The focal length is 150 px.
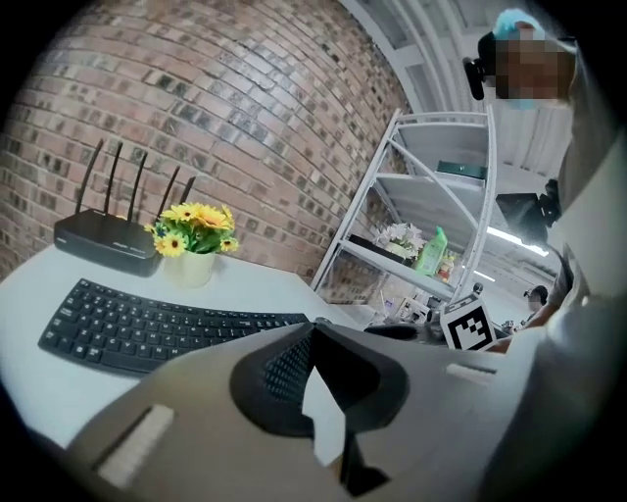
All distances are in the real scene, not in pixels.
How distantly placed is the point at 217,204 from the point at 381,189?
0.875 meters

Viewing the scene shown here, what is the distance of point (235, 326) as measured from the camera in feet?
0.687

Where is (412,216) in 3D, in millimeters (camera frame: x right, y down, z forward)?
(740, -254, 960)

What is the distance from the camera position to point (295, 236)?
0.671 m

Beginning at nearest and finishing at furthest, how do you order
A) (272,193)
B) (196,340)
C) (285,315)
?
(196,340) → (285,315) → (272,193)

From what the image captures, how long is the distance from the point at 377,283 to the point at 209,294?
1.510 metres

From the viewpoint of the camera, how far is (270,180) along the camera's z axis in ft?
1.688

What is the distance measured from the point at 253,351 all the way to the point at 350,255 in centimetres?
96.4

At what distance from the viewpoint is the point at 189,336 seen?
0.143 metres

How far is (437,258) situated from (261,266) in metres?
0.746

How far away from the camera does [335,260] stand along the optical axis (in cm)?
90.3

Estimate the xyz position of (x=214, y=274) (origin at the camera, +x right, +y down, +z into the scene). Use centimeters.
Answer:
(-27.5, 6.6, 36.3)

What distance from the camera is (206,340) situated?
154mm

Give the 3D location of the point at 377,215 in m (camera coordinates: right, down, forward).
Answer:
(0.469, -0.256, 1.006)

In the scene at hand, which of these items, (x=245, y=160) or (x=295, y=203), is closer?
(x=245, y=160)

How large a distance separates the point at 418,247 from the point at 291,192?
1.951 feet

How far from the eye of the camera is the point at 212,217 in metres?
0.281

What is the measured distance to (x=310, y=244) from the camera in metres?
0.739

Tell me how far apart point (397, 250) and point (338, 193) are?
0.405 m

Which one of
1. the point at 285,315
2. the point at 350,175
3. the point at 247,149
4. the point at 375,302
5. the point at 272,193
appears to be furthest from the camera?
the point at 375,302

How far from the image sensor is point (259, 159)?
0.458 m

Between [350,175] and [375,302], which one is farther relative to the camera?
[375,302]

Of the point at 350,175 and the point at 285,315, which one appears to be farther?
the point at 350,175
